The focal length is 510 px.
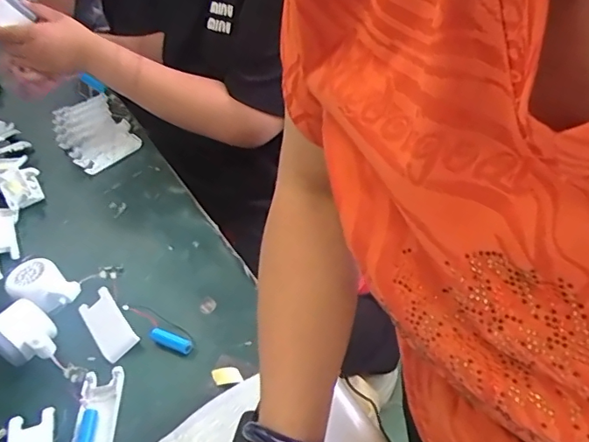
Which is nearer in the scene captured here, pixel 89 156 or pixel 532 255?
pixel 532 255

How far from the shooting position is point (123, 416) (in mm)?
503

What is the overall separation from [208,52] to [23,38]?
28.1 centimetres

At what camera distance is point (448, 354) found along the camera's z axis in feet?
0.735

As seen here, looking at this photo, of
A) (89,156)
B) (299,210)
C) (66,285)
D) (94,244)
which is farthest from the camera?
(89,156)

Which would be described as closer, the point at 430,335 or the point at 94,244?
the point at 430,335

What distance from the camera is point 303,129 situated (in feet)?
1.061

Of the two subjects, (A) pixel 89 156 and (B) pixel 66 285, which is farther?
(A) pixel 89 156

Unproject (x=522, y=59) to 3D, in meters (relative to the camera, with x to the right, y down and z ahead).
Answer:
(0.078, -0.055, 0.172)

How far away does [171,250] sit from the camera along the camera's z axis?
67.1 centimetres

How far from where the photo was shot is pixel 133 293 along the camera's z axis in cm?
61.0

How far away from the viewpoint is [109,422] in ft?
1.633

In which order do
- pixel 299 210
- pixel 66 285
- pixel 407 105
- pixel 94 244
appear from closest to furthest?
pixel 407 105 < pixel 299 210 < pixel 66 285 < pixel 94 244

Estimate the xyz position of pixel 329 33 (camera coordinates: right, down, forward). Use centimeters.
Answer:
(1.7, -9.0, 24.5)

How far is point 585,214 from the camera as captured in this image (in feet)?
0.563

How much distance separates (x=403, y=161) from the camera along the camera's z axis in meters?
0.210

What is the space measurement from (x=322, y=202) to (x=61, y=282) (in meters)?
0.403

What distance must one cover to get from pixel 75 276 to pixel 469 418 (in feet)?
1.613

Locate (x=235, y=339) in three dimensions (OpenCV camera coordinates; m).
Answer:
(-0.063, 0.127, 0.551)

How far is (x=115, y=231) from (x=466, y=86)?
61.6 cm

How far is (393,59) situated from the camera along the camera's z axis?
0.222 meters

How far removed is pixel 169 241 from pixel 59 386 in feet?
0.720

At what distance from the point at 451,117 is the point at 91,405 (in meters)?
0.471
